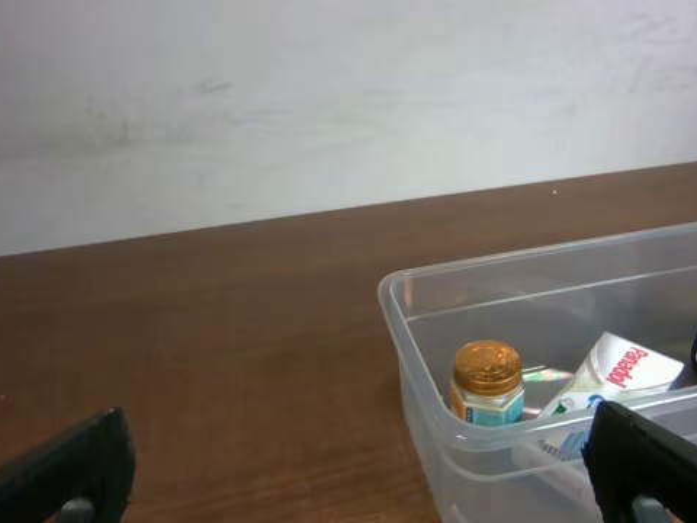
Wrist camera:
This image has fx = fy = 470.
- Could you estimate how far the spot at pixel (x=379, y=490) is from the camera in centimetres? Reply in plain English.
- About 27.0 cm.
- Depth of the spot at pixel (x=569, y=225) from the viewer in centimetres? Reply in plain English.
- Roughly 53.3 cm.
- hey which is further back, the spot at pixel (x=474, y=220) or the spot at pixel (x=145, y=465)
Reply in plain English.
- the spot at pixel (x=474, y=220)
- Of the spot at pixel (x=92, y=26) and the spot at pixel (x=305, y=321), which one is farther from the camera? Reply in plain English.
- It would be the spot at pixel (x=92, y=26).
- Compute the depth of the spot at pixel (x=320, y=353) in camera coordinates. Report lengths in centimetres. Reply in plain English.
- Roughly 37.9 cm.
